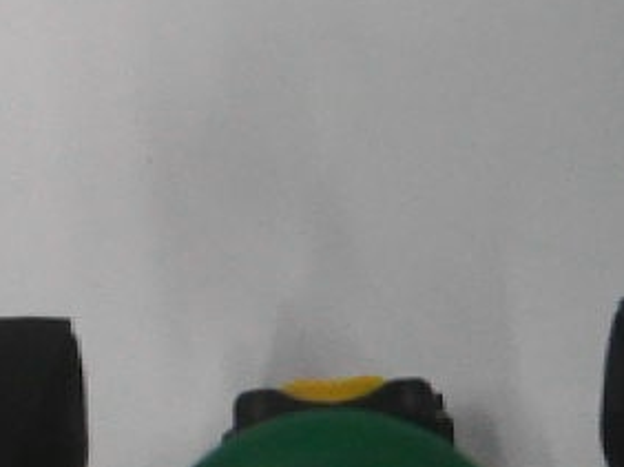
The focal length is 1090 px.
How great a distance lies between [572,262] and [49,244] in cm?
8.7

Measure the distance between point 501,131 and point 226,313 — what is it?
0.055 metres

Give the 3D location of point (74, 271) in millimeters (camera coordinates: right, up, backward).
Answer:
(-40, -6, -187)

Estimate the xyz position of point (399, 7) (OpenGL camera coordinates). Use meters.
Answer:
(0.015, 0.039, -0.188)

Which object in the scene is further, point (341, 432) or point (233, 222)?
point (233, 222)

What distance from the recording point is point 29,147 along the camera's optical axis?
0.624 ft

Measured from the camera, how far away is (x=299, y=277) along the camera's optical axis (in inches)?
7.27

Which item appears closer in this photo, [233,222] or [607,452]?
[607,452]

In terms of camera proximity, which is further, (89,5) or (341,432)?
(89,5)

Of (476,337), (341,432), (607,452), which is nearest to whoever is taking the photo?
(607,452)

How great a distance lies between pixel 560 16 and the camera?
186 mm

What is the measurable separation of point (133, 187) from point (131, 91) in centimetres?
1.7

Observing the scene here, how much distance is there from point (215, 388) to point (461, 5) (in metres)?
0.077

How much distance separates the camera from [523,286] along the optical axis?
18.2 cm

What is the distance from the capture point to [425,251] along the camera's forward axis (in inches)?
7.23

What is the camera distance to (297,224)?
18.6cm

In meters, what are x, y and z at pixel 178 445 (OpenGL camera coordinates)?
(-0.022, -0.034, -0.184)

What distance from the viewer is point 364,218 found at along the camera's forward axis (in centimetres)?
18.5

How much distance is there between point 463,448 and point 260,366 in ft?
0.115

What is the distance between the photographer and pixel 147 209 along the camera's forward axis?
188mm

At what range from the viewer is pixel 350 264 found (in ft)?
0.605

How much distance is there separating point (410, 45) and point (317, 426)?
7.1 cm

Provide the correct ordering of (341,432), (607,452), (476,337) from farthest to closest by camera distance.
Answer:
(476,337)
(341,432)
(607,452)
